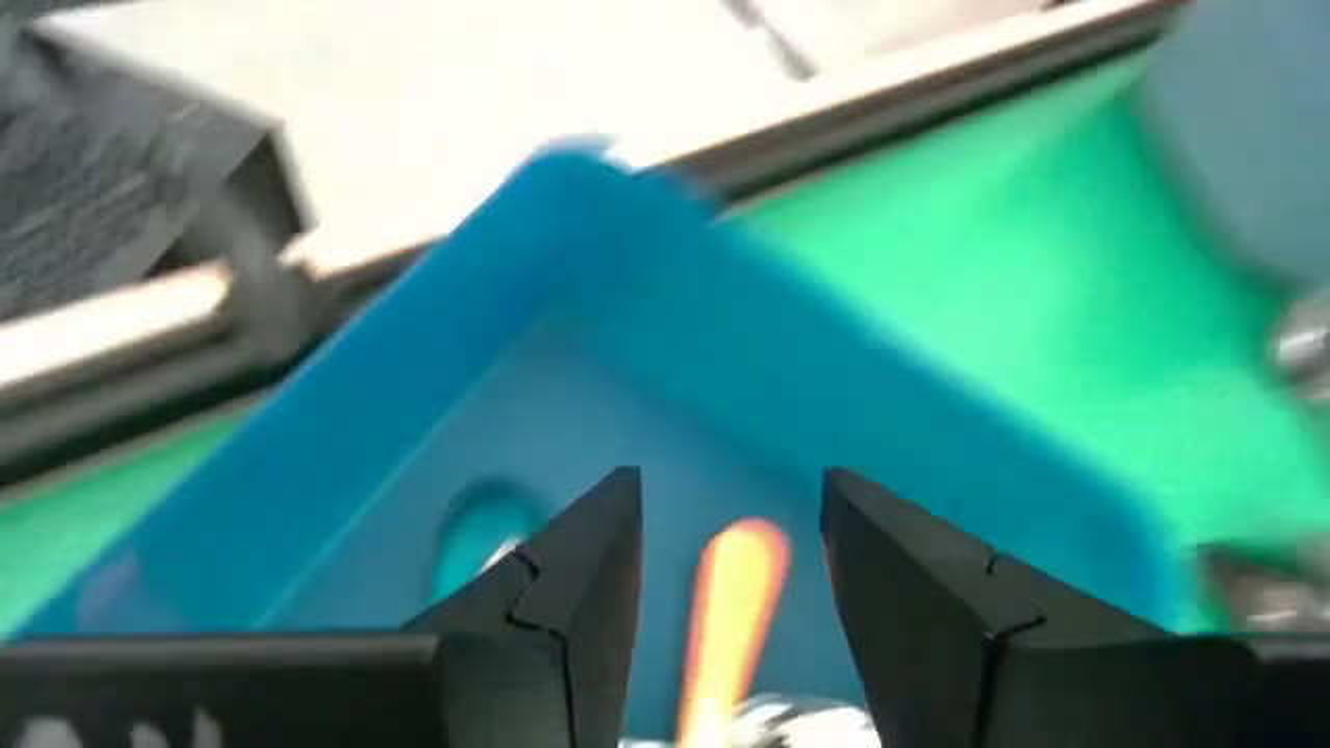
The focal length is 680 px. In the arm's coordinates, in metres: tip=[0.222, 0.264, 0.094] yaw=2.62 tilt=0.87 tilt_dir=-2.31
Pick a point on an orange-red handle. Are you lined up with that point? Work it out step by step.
Orange-red handle: at (732, 593)
Where the gripper would land, going straight down: (629, 597)
Offset right in the image ≈ 0.028 m
Offset up in the image ≈ 0.001 m
Image right, in the arm's axes = (cos(yaw), sin(yaw)) = (cos(2.62), sin(2.62)) = (-0.867, 0.498)
Image up, in the arm's axes = (-sin(yaw), cos(yaw)) = (-0.498, -0.867)
Move = offset right × image right + offset up × image up = 0.028 × (-0.867, 0.498) + 0.001 × (-0.498, -0.867) = (-0.025, 0.013) m
Target = tip + move = (0.222, 0.264) + (-0.025, 0.013) = (0.197, 0.277) m
Length of the move = √((-0.025)² + 0.013²) = 0.028 m
Lined up (within 0.02 m)? 0.028 ≥ 0.02, so no
